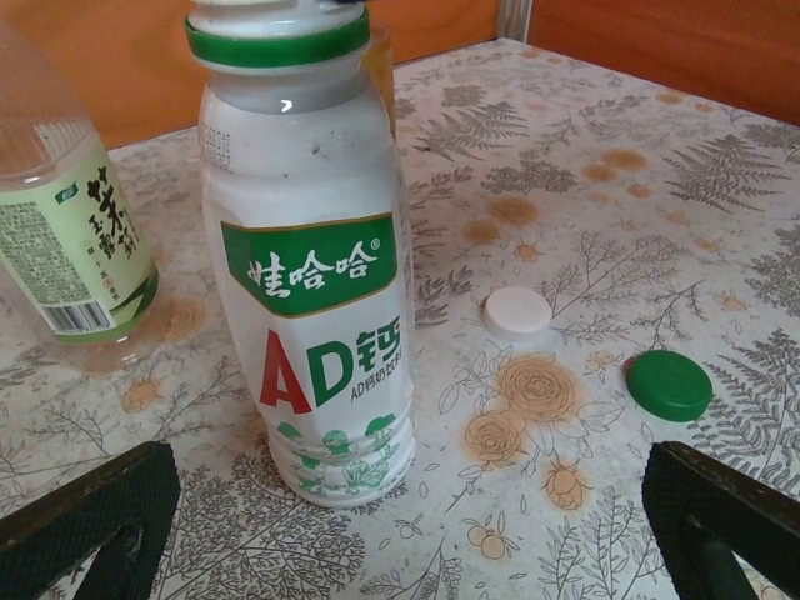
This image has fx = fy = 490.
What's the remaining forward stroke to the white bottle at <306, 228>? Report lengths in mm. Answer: 40
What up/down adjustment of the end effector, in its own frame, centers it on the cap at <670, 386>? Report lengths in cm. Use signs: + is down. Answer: 8.0
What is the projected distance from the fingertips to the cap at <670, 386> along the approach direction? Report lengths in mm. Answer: 135
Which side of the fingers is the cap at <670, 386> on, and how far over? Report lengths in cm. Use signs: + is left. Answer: -13.7
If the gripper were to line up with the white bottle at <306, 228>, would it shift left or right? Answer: left
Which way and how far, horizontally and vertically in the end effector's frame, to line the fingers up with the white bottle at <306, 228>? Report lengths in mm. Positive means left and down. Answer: [24, -36]
